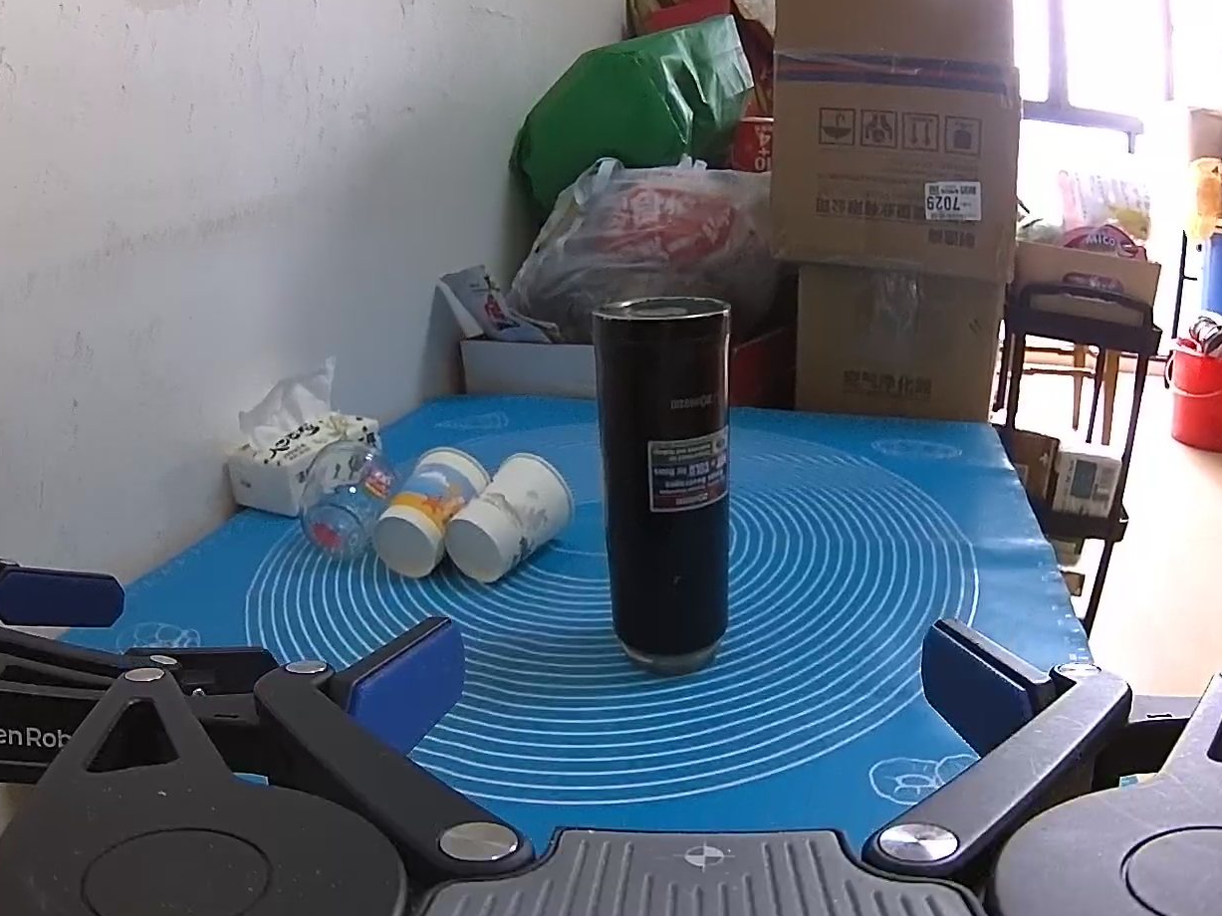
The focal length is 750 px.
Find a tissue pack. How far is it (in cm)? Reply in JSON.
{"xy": [267, 476], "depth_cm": 57.4}
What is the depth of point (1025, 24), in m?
2.60
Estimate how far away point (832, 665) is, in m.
0.41
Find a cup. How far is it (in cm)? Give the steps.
Pixel: (527, 503)
Endpoints: (463, 572), (557, 470)
Span in the image = √((557 − 463)² + (572 − 470)²) = 139 px
Real span ≈ 9.9 cm
Distance = focal length × real span / span in the image = 750 × 9.9 / 139 = 53.4 cm
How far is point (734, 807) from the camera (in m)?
0.30
